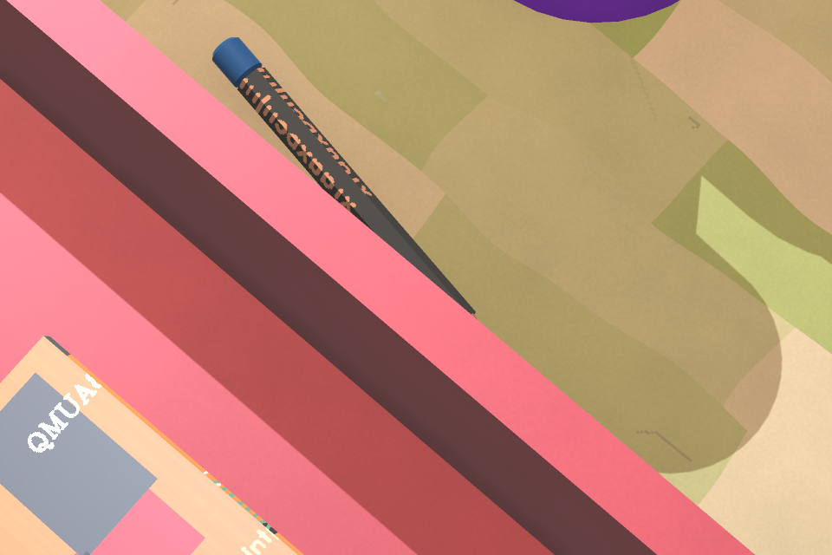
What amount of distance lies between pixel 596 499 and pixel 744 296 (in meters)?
0.141

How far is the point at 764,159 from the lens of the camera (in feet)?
1.826

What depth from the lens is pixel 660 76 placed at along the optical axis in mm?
561

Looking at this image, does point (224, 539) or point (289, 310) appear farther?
point (289, 310)

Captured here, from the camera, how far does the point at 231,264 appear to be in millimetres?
527

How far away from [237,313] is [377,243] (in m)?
0.122

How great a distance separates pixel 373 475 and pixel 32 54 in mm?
128

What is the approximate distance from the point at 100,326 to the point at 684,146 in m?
0.142

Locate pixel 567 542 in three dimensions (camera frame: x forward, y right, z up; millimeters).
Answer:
(499, 32, -56)

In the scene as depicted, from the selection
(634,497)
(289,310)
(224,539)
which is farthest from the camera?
(289,310)

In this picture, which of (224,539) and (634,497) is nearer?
(634,497)

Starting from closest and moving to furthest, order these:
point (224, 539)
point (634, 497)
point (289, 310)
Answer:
point (634, 497) → point (224, 539) → point (289, 310)

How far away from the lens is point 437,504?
538 mm

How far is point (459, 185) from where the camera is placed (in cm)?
55.6

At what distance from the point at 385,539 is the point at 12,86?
0.446 feet

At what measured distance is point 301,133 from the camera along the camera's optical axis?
550mm

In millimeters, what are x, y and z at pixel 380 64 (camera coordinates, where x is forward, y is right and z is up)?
(562, -9, 50)

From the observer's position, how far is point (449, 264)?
552mm

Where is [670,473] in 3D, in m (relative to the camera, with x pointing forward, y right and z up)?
(0.542, 0.058, -0.045)

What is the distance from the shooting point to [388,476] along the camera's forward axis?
21.21 inches

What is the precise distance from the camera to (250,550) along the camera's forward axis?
456 millimetres

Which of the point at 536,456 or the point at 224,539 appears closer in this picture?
the point at 536,456

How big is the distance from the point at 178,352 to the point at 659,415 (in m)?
0.111
